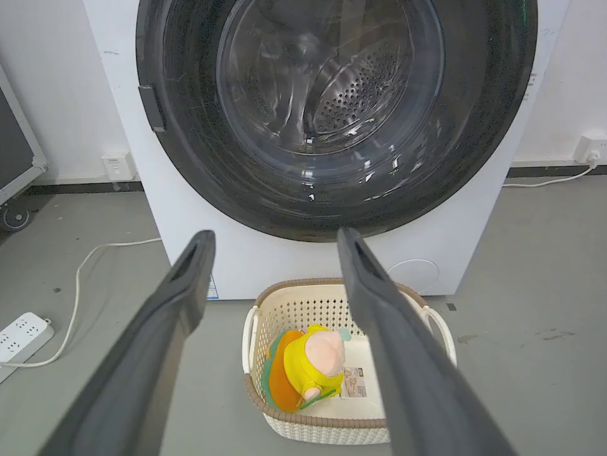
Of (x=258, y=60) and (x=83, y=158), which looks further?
(x=83, y=158)

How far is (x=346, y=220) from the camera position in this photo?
0.50 m

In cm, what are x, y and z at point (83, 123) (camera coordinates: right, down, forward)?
(-75.1, -35.7, 98.1)

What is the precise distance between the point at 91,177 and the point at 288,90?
3.374ft

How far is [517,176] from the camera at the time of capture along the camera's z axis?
1136 mm

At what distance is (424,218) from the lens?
565 mm

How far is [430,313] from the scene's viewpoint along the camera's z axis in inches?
19.98

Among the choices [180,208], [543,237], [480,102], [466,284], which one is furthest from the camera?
[543,237]

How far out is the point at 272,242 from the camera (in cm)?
58.9

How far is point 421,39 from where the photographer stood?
411 millimetres

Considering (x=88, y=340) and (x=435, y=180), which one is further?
(x=88, y=340)

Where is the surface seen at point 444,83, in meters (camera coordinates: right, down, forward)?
(0.195, -0.200, 0.429)

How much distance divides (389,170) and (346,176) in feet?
0.23

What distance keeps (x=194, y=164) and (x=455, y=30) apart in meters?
0.39

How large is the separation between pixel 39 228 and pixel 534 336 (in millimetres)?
1452

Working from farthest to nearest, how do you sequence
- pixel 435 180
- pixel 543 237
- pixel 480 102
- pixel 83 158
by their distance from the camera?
pixel 83 158, pixel 543 237, pixel 435 180, pixel 480 102

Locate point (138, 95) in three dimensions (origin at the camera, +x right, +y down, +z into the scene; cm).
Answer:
(-23.2, -18.6, 41.0)

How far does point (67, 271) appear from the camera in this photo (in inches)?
32.53

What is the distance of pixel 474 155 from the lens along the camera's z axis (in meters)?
0.44

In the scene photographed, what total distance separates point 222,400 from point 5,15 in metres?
1.19

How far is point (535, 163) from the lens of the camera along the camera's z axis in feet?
3.65

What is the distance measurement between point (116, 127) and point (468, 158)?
105.3cm

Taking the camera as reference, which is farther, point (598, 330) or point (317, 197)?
point (598, 330)
